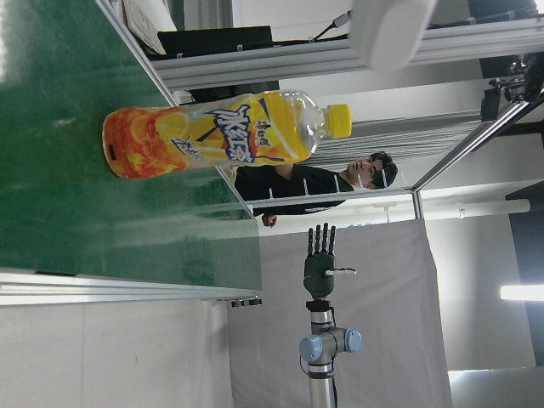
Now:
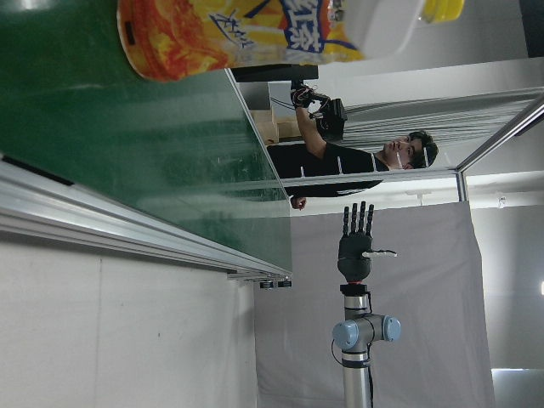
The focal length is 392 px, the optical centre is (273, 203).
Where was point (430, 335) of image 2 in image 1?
[392, 344]
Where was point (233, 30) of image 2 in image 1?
[188, 149]
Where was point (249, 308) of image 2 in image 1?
[222, 325]
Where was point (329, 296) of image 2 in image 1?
[299, 310]
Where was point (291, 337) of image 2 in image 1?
[264, 351]
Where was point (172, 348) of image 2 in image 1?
[148, 370]
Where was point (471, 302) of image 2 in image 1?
[428, 311]
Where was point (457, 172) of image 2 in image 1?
[413, 191]
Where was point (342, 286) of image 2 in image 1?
[307, 303]
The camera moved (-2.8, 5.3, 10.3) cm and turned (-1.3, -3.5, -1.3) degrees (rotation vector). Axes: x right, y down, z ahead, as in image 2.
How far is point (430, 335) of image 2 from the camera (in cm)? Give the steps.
Match in image 1: (392, 344)
Lens distortion: small
Corrected for the turn = (392, 344) rotated by (1.3, 3.5, 1.3) degrees = (414, 340)
Shift in x = 414 − 430 = -16 px
Pixels from centre = 414 − 273 = 141 px
Depth = (focal length × move right − pixels from centre × move ahead) ÷ shift = (392 × (-2.8) − 141 × 10.3) ÷ (-16) = (-1097.6 − 1452.3) ÷ (-16) = -2549.9 ÷ (-16) = 159.4 cm
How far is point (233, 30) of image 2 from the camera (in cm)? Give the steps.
Match in image 1: (188, 149)
Lens distortion: small
Corrected for the turn = (188, 149) rotated by (1.3, 3.5, 1.3) degrees = (214, 139)
Shift in y = 139 − 30 = 109 px
Pixels from centre = 139 − 203 = -64 px
Depth = (focal length × move down − pixels from centre × move ahead) ÷ shift = (392 × 5.3 − (-64) × 10.3) ÷ 109 = (2077.6 − (-659.2)) ÷ 109 = 2736.8 ÷ 109 = 25.1 cm
